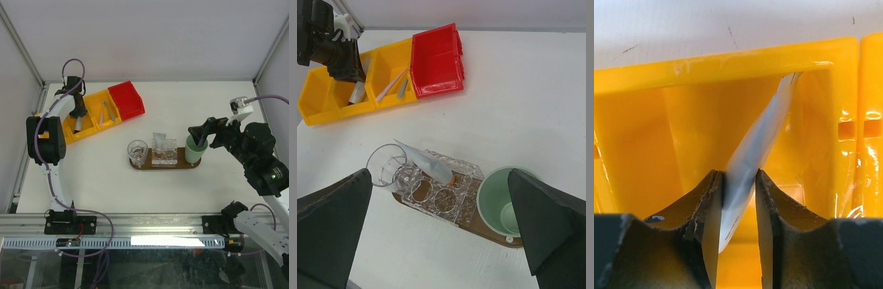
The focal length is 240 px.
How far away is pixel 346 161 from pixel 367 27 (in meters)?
0.60

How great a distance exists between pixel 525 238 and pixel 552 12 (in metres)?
0.64

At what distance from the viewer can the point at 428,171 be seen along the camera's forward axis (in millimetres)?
362

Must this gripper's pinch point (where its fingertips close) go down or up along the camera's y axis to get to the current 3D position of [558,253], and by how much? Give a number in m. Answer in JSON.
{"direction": "down", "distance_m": 0.022}

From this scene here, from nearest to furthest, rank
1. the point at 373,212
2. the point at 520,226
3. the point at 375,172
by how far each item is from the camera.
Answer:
the point at 520,226
the point at 375,172
the point at 373,212

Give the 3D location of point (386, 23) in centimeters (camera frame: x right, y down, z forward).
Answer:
(-20.4, -44.7, 86.5)

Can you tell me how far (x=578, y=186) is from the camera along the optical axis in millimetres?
404

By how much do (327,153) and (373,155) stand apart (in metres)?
0.28

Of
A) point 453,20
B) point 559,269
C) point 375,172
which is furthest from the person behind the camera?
point 453,20

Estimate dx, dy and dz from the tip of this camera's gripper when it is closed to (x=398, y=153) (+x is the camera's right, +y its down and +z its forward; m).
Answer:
(-0.084, -0.002, 0.308)

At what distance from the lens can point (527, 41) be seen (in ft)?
1.96

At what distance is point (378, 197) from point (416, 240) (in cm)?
13.7

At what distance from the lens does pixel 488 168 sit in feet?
1.56

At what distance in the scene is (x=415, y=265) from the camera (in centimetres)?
43.2

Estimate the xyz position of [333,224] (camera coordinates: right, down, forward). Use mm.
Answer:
(-45, 34, 97)

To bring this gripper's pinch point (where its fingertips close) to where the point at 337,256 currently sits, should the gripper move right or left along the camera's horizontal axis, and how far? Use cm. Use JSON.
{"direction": "left", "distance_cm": 4.4}

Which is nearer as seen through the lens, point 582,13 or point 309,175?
point 582,13

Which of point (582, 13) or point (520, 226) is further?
point (582, 13)

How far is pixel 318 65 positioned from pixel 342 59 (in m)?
0.36

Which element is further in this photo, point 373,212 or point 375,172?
point 373,212

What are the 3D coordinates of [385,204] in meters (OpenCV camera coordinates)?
(-0.124, 0.132, 0.514)

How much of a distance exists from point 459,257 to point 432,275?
58 millimetres

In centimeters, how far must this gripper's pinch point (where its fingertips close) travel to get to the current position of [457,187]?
22.0

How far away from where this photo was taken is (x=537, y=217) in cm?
10.4

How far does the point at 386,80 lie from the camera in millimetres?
680

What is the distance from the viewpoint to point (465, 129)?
53.5 cm

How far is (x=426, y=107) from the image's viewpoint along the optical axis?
0.61 m
